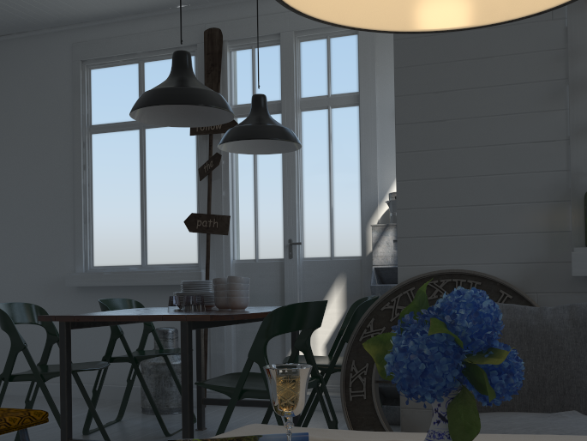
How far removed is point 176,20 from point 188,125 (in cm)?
253

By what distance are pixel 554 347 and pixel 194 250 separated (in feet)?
15.0

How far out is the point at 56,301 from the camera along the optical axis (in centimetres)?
760

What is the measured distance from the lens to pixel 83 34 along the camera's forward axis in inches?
303

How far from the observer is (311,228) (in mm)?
6725

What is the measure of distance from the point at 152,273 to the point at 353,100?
2394 mm

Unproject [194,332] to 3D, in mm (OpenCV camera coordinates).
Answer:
(-921, 1037, 7009)

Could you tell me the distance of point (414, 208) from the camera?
3950mm

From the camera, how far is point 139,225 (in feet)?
24.2

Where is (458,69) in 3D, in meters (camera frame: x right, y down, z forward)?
(0.84, -0.76, 3.92)

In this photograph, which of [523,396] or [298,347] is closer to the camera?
[523,396]

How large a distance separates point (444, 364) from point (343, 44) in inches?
232

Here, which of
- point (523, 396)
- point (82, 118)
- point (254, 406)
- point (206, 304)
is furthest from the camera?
point (82, 118)

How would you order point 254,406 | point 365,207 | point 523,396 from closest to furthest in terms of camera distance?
point 523,396 → point 254,406 → point 365,207

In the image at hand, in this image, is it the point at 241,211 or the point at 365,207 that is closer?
the point at 365,207

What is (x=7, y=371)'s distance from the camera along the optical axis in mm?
4465

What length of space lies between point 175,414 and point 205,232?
161 centimetres

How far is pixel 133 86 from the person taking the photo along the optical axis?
24.6ft

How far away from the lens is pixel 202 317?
3885 mm

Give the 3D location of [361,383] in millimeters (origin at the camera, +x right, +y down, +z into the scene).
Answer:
(347, 837, 3842)

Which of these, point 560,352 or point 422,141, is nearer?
point 560,352

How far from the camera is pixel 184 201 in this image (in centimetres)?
721

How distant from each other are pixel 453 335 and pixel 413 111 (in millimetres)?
2997
